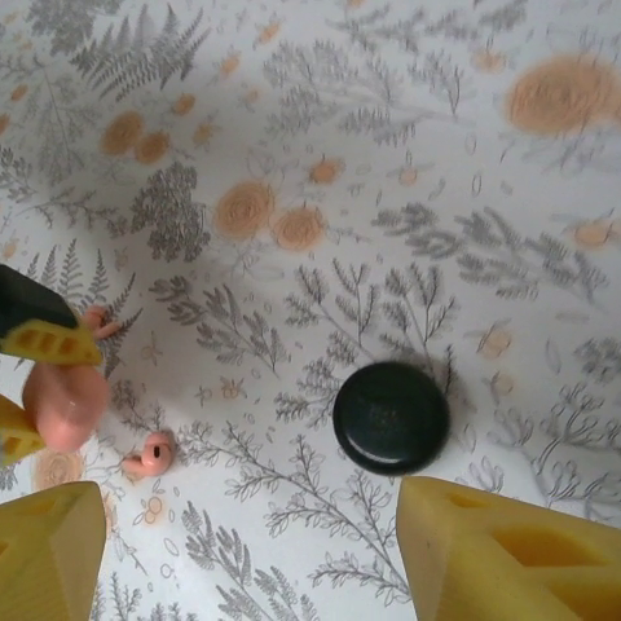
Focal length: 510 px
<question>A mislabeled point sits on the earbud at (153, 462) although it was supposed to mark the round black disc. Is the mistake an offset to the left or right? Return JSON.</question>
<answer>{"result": "left"}</answer>
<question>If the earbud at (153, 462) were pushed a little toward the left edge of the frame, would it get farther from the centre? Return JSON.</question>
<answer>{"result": "yes"}</answer>
